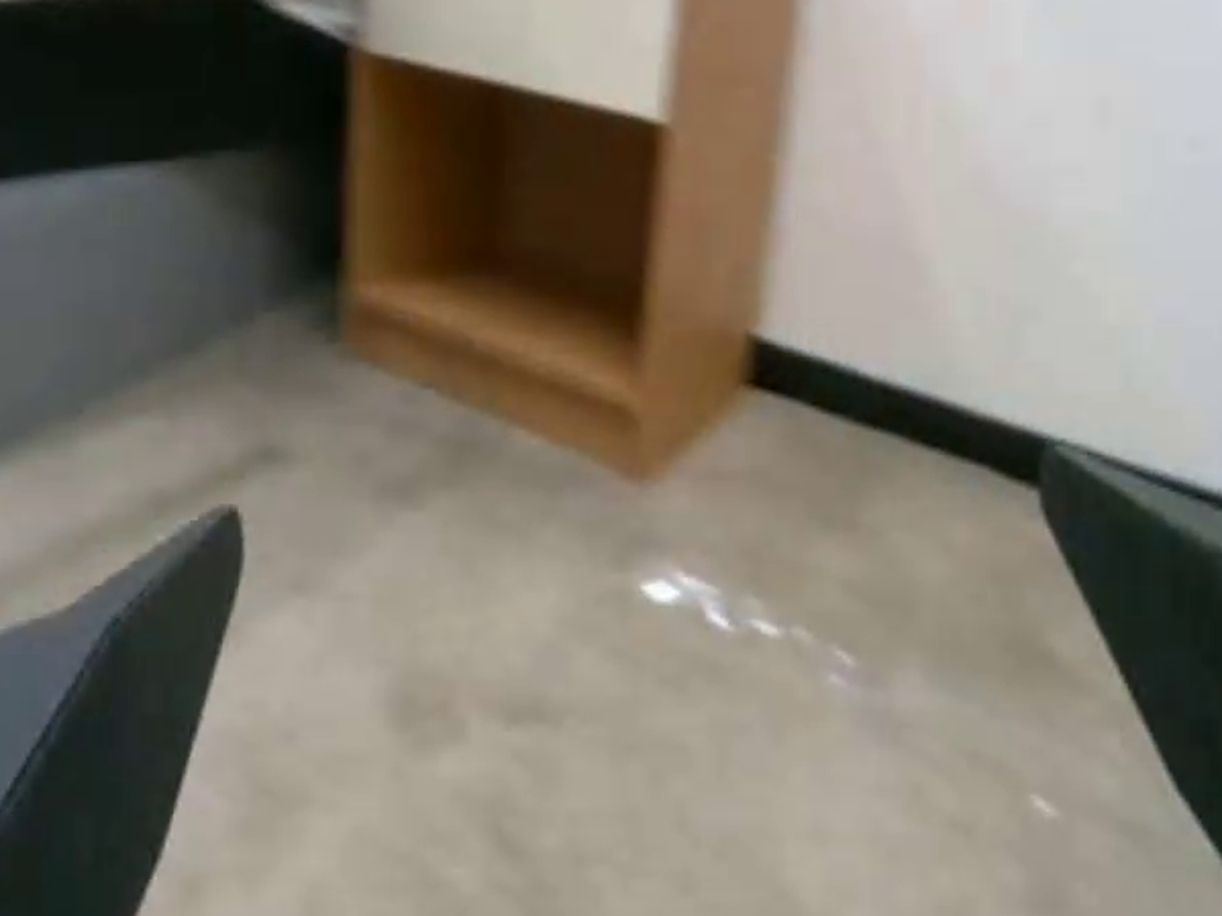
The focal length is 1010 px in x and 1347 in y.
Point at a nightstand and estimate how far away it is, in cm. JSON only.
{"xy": [566, 141], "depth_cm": 132.2}
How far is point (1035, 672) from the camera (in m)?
0.831
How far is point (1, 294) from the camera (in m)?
0.873
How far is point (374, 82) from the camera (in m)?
1.118
